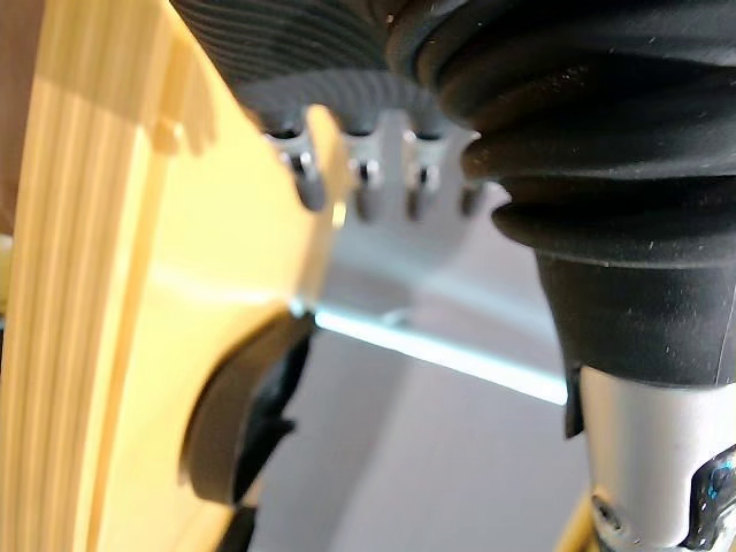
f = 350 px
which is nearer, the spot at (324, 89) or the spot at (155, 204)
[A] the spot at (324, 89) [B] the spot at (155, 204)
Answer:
[A]
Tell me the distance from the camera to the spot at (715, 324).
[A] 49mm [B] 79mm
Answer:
[A]
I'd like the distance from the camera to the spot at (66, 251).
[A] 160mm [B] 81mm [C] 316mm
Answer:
[A]
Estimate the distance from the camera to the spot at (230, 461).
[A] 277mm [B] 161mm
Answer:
[A]
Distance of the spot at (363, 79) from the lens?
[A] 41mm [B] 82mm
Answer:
[B]
